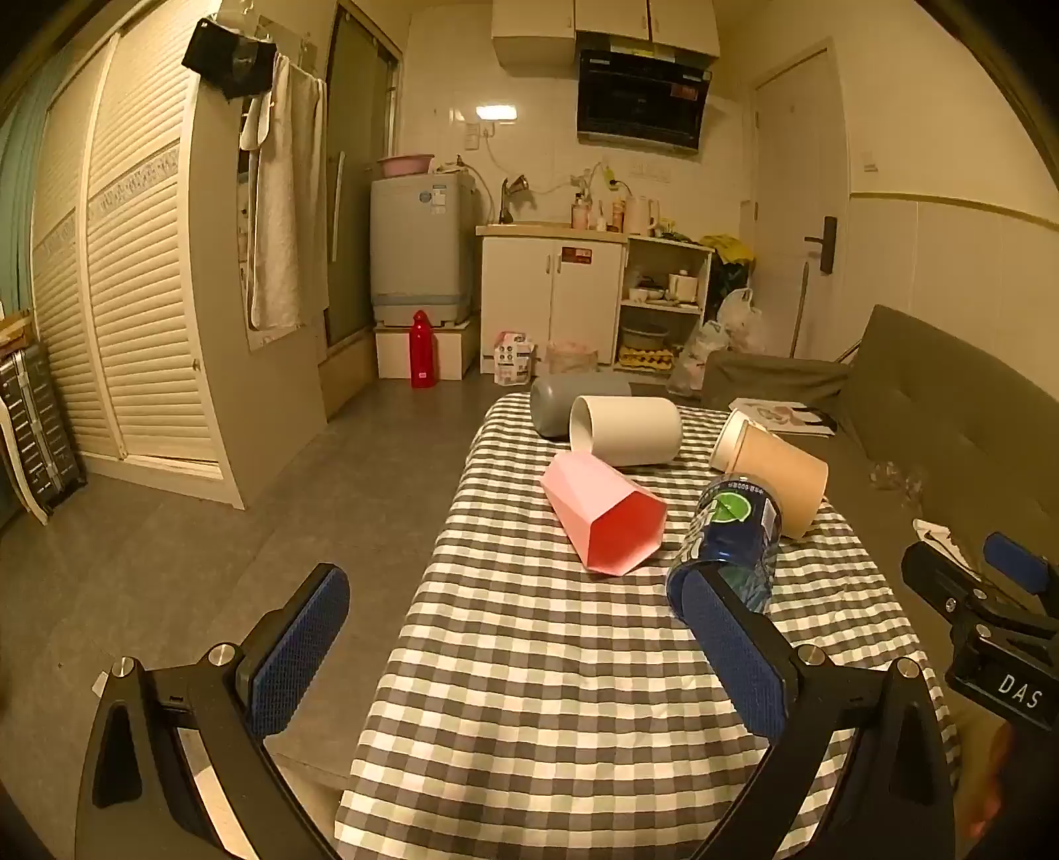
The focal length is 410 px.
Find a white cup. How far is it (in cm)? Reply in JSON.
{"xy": [629, 430], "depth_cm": 36.0}
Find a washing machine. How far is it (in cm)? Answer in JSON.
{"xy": [421, 245], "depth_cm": 172.4}
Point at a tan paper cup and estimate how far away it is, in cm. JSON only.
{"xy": [775, 473], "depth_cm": 27.1}
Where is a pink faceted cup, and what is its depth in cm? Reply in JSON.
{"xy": [603, 523], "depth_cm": 24.4}
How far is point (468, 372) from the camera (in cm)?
214.1
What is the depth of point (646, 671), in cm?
19.8
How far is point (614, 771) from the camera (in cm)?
14.5
